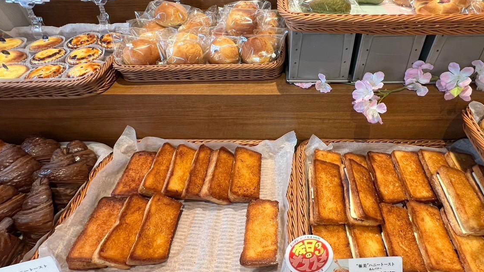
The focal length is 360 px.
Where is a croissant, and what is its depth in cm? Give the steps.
Pixel: (36, 212)
Endpoints: (28, 245), (44, 178)
Size in the image = sqrt((44 - 28)^2 + (245 - 178)^2) = 69 px
Actual size: about 10.8 cm
Depth = focal length * actual size / size in the image = 360 * 10.8 / 69 = 56.3 cm
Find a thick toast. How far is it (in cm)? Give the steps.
Pixel: (156, 231)
Endpoints: (142, 264), (169, 198)
Size in the image = sqrt((169 - 142)^2 + (264 - 198)^2) = 71 px
Actual size: about 11.3 cm
Depth = focal length * actual size / size in the image = 360 * 11.3 / 71 = 57.3 cm
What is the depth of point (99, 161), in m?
0.66
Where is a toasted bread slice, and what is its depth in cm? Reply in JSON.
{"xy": [434, 240], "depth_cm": 54.8}
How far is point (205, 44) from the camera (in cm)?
64.7
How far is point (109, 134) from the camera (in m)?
0.70
